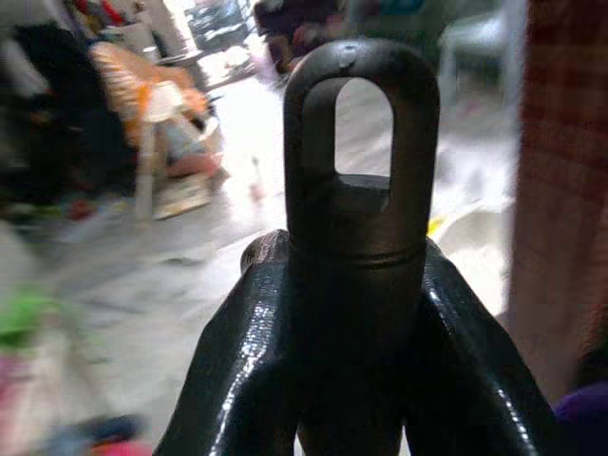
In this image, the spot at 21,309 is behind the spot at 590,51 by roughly 39.6 cm.
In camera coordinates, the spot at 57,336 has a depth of 89.0 cm.
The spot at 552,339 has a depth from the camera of 68.4 cm.
